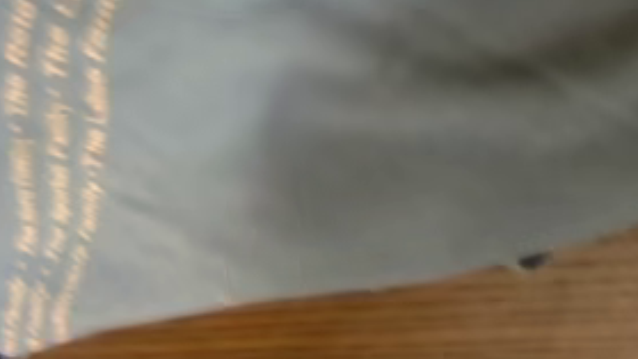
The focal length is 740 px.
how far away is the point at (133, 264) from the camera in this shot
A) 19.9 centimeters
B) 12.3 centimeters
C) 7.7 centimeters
A)
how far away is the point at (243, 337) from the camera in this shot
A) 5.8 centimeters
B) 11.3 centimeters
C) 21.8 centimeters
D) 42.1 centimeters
C)
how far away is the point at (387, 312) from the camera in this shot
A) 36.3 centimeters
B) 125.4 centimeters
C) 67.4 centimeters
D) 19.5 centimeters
D)
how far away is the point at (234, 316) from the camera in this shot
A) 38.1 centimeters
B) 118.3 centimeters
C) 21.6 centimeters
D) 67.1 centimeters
C)
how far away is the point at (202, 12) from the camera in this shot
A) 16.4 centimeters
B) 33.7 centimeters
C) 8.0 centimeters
A)
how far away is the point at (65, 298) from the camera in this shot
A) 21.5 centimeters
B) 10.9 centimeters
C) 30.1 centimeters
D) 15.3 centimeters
A)
